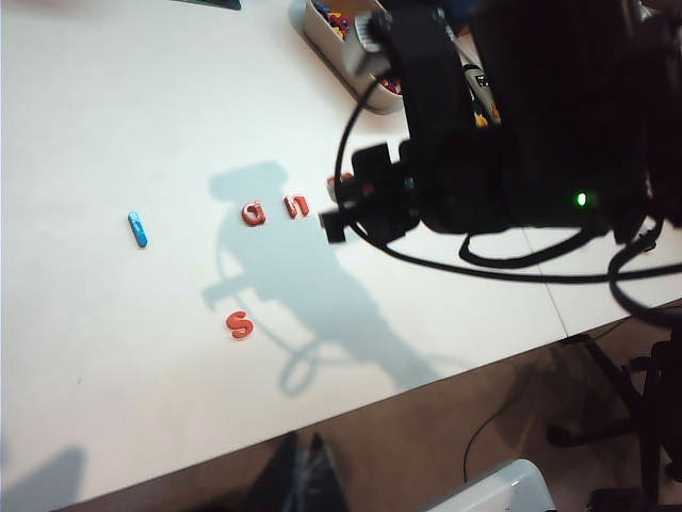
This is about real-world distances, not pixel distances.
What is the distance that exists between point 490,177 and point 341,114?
1.290 feet

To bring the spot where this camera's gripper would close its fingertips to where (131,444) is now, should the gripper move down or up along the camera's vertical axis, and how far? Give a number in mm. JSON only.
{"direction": "down", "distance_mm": 102}

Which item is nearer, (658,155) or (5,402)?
(658,155)

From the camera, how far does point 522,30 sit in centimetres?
17.9

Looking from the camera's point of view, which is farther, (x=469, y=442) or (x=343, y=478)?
(x=469, y=442)

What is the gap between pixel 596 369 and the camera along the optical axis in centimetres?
184.7

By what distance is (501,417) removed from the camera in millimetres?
1545

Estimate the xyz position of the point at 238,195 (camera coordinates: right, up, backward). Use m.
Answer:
(-0.113, 0.062, -0.487)

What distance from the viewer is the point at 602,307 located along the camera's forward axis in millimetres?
709

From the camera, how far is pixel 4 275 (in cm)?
36.4

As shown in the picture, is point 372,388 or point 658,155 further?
point 372,388

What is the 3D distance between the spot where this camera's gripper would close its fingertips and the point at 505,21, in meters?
0.166

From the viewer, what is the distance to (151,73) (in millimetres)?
491

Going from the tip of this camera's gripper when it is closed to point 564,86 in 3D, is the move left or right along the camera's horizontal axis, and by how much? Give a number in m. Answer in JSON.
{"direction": "right", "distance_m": 0.090}

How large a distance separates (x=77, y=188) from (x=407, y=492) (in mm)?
1183

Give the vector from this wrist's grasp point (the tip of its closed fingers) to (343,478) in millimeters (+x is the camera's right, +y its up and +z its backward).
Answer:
(-7, -522, -1135)

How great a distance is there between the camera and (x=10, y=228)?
377mm

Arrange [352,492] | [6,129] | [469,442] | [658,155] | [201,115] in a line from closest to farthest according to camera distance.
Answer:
[658,155] < [6,129] < [201,115] < [352,492] < [469,442]

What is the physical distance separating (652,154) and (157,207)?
0.387 m

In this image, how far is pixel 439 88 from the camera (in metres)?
0.271

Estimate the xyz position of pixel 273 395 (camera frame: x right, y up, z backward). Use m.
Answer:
(-0.068, -0.122, -0.429)

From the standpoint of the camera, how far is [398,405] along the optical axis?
1.381m

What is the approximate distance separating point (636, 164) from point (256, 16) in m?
0.526

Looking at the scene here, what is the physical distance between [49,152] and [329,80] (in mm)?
332

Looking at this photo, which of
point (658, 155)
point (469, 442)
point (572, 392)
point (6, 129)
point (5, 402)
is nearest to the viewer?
point (658, 155)

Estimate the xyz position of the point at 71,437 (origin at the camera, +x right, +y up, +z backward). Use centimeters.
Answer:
(-19.9, -12.9, -34.7)

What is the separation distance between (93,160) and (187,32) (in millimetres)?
196
